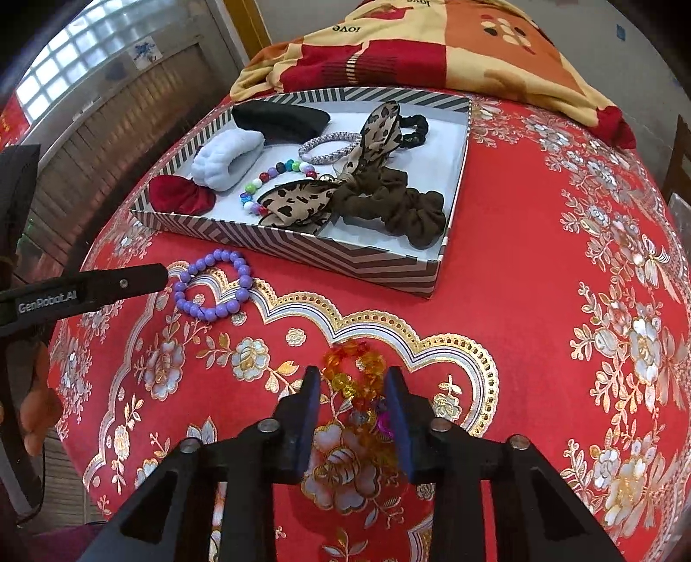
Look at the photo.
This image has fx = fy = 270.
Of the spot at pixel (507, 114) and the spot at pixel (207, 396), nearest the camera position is the spot at pixel (207, 396).
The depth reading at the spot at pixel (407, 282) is 14 centimetres.
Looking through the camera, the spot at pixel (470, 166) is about 19 centimetres away.
